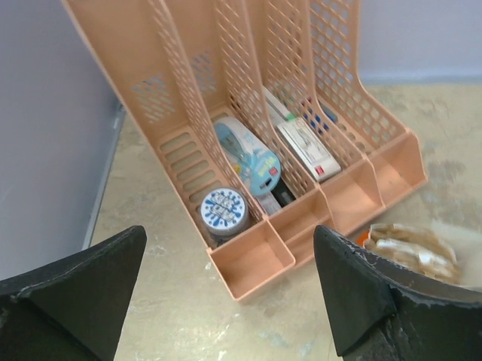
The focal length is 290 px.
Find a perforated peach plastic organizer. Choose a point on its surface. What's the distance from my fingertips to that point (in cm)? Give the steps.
Where the fingertips would meet: pixel (228, 232), depth ≈ 14.8 cm
Perforated peach plastic organizer: pixel (184, 63), depth ≈ 32.1 cm
Forward = object depth − fingertip depth = 32.1 − 14.8 = 17.3 cm
Right of the fingertips ≈ -5.8 cm
Down from the fingertips ≈ -15.6 cm
Distance = √(forward² + right² + down²) = √(17.3² + (-5.8)² + (-15.6)²) = 24.0 cm
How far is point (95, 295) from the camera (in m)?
0.096
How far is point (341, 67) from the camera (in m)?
0.465
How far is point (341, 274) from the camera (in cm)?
10.8
